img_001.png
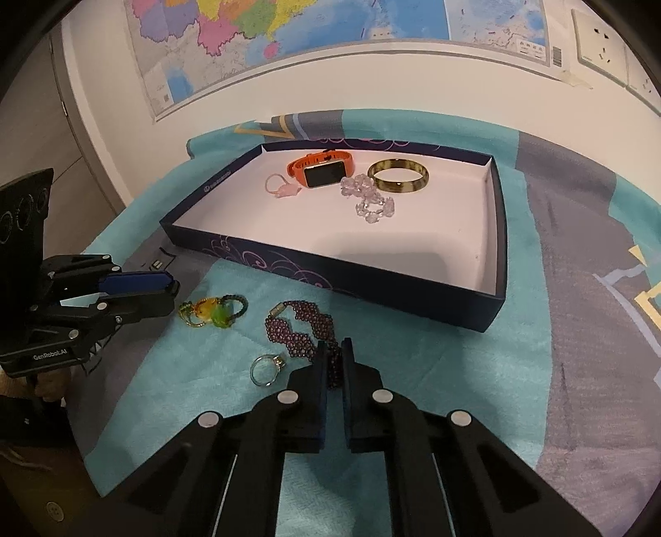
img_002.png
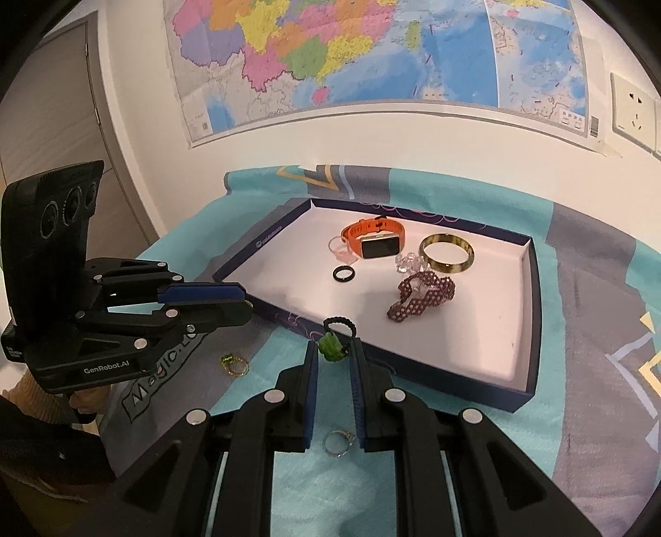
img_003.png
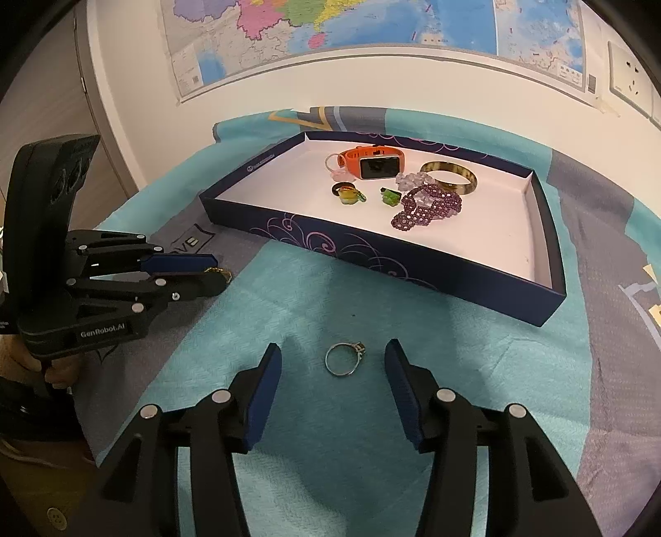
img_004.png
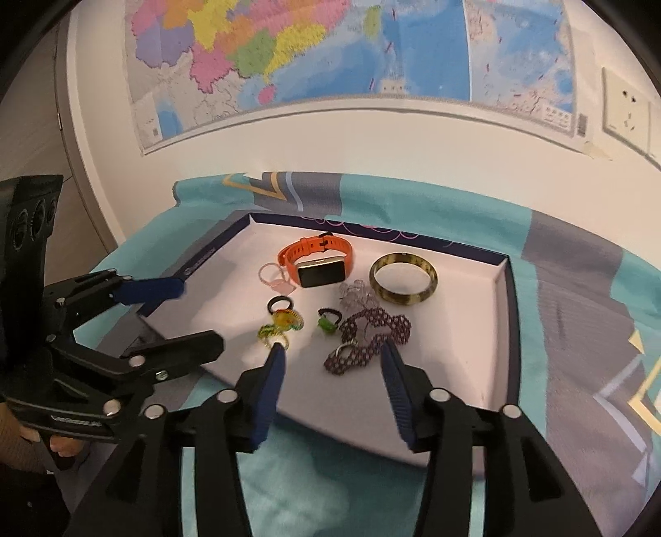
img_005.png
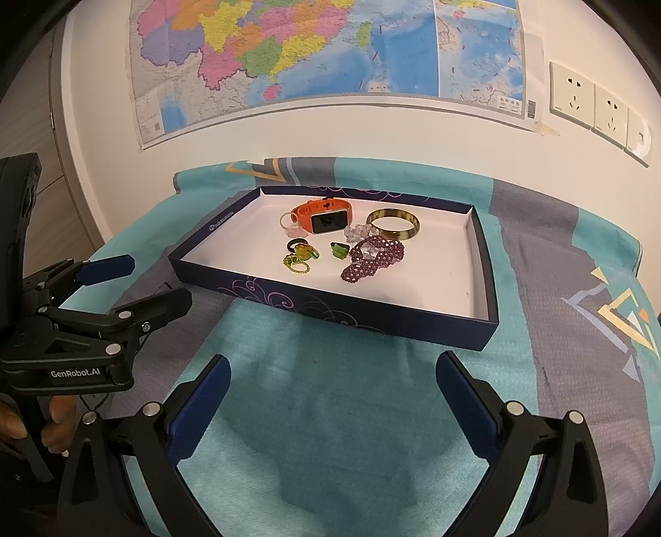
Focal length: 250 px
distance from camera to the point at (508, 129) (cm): 25.0
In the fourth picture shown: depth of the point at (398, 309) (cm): 20.0
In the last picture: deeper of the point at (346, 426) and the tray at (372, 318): tray at (372, 318)
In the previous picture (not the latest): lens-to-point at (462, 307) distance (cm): 19.4
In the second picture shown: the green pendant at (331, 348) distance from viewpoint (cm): 12.3
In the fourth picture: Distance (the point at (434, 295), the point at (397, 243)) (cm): 6.4
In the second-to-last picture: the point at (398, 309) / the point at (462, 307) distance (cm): 5.6
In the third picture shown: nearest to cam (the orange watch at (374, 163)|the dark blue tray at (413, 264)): dark blue tray
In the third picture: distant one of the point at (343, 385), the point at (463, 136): point at (463, 136)
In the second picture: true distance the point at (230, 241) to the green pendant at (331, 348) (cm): 30.2
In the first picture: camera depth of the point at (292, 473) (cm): 9.4
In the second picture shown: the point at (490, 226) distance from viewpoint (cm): 23.3
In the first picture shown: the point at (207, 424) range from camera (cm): 6.3
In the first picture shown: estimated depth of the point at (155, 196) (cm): 37.5
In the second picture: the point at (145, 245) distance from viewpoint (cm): 114.5
